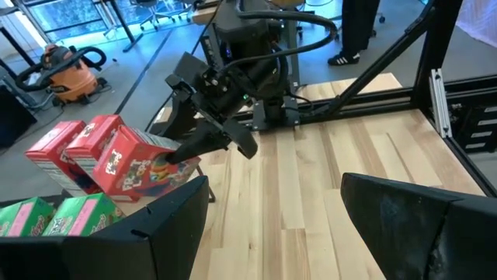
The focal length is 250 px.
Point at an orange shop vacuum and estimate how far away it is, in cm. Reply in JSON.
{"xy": [67, 80], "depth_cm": 291.5}
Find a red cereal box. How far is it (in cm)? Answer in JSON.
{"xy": [133, 172], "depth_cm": 30.6}
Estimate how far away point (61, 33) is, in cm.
413.1
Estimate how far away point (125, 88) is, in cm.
305.6
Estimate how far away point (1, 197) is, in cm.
199.4
